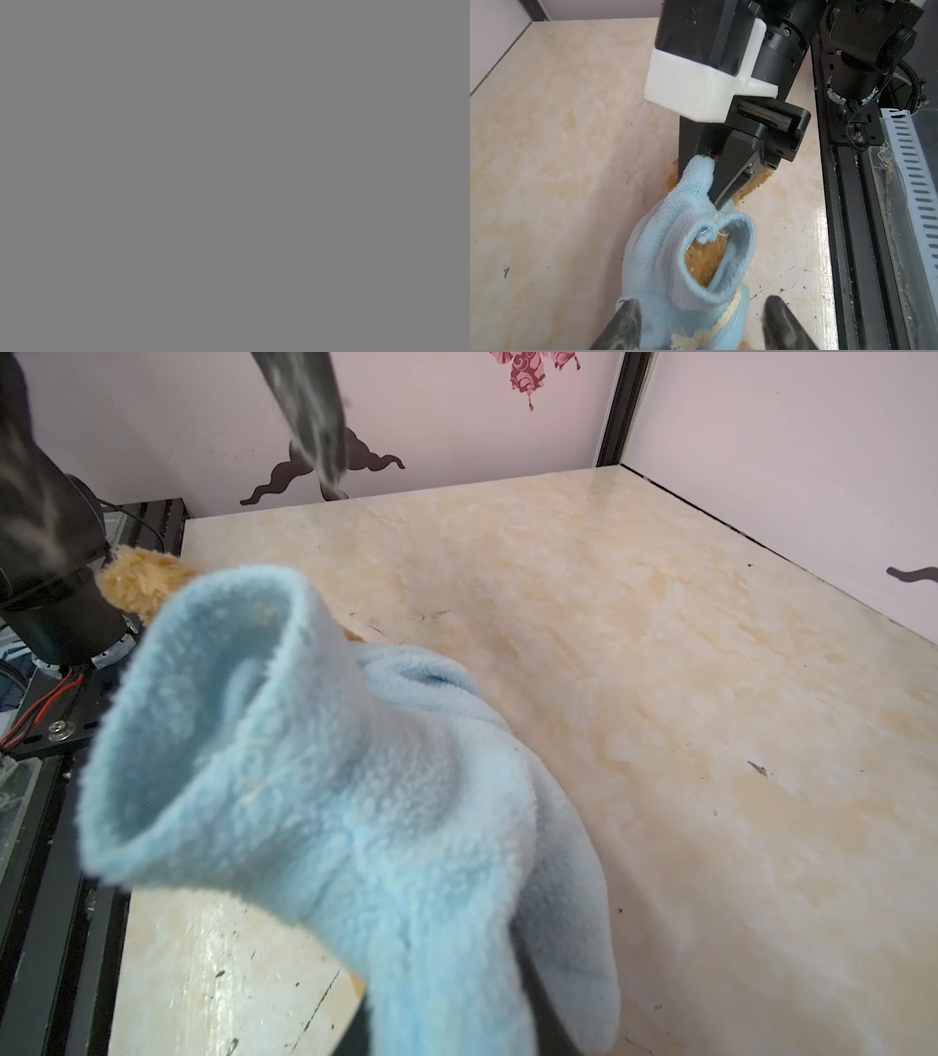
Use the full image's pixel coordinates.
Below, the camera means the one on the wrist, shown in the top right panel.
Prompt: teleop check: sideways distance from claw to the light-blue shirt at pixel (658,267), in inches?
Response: 0.8 inches to the left.

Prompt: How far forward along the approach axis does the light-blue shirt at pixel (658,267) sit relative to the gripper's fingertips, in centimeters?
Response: 4.2 centimeters.

